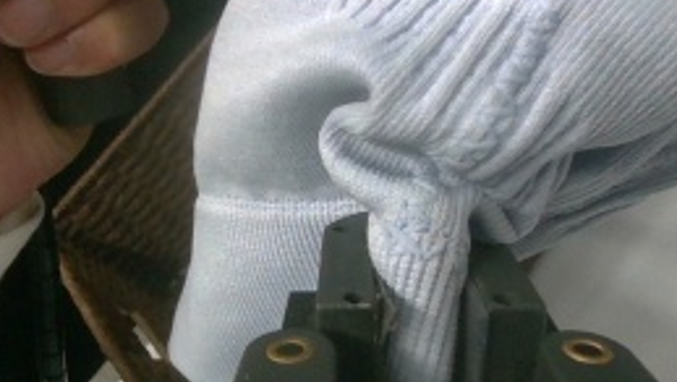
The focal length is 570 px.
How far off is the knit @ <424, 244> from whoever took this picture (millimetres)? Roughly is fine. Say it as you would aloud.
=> eighty-five millimetres
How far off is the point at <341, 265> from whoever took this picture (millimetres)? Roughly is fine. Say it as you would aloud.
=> eighty-eight millimetres
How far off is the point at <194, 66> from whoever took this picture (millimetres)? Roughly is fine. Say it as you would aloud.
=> four hundred twenty-six millimetres
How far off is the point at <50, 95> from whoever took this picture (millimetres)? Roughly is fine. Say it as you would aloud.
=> one hundred fifty-six millimetres
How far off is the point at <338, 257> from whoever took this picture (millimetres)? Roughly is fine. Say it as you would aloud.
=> ninety millimetres
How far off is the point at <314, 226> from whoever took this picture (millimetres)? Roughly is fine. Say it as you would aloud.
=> one hundred nine millimetres
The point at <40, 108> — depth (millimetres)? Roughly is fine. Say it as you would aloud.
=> one hundred sixty-three millimetres
